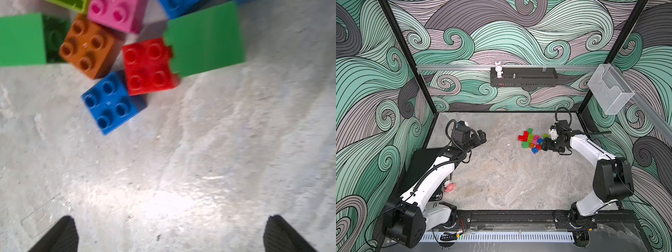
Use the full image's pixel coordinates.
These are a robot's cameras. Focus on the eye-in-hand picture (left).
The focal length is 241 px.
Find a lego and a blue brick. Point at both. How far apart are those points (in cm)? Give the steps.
Lego: pixel (116, 0), depth ≈ 16.1 cm
Blue brick: pixel (111, 103), depth ≈ 16.9 cm
Difference across the image ≈ 6.5 cm
Depth difference = 16.9 - 16.1 = 0.8 cm
Straight-line distance = √(difference across the image² + depth difference²) = √(6.5² + 0.8²) = 6.5 cm
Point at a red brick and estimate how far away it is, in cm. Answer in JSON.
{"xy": [150, 66], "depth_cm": 16.2}
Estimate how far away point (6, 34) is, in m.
0.168
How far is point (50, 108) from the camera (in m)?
0.201
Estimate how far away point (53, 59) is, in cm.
17.4
